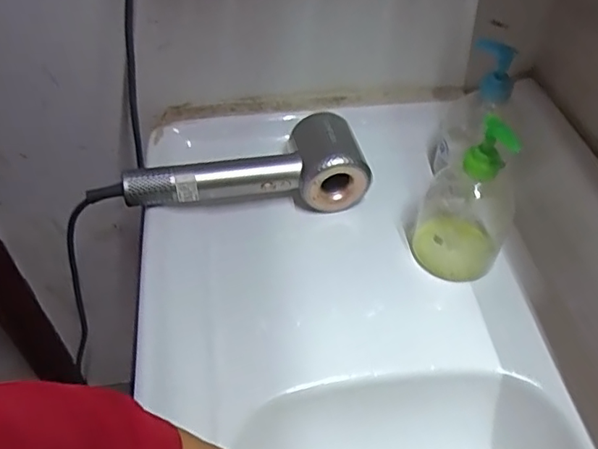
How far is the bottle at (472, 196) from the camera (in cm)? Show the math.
Edge pixels: (504, 121), (437, 277)
True span ≈ 15.8 cm
Span in the image = √((504 - 437)² + (277 - 121)²) = 170 px
Focal length ≈ 560 px
Depth = focal length × true span / span in the image = 560 × 15.8 / 170 = 52.0 cm
